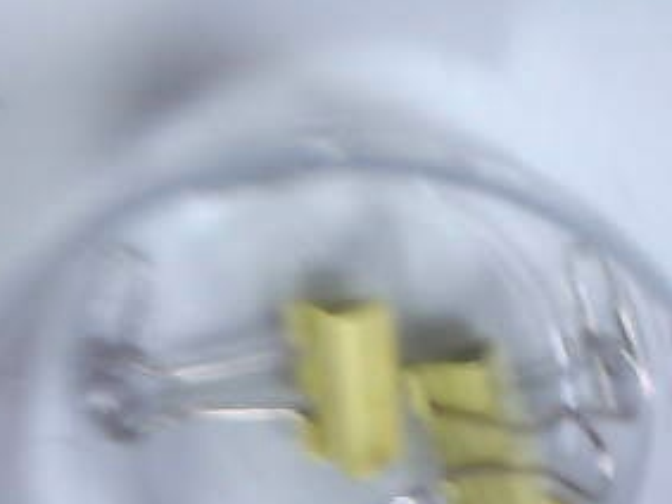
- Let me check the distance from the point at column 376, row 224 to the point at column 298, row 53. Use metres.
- 0.031 m
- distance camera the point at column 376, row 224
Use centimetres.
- Approximately 17.6 cm.
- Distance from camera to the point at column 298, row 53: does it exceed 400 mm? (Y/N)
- N
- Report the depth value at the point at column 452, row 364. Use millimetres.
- Roughly 175 mm from the viewpoint.
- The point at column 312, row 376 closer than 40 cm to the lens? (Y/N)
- Y
